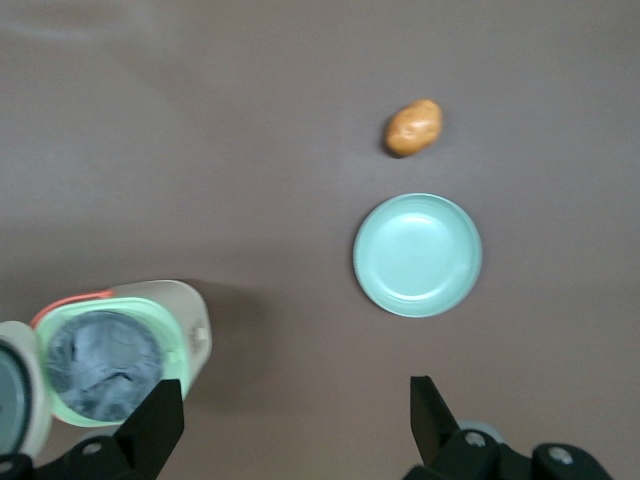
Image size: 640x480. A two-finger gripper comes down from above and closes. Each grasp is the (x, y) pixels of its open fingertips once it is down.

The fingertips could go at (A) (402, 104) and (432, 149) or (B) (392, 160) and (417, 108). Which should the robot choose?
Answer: A

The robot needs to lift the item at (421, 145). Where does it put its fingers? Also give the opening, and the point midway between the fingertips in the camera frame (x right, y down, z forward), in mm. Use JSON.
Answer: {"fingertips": [[398, 105], [425, 154]], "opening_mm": 86, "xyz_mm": [135, -169, 588]}

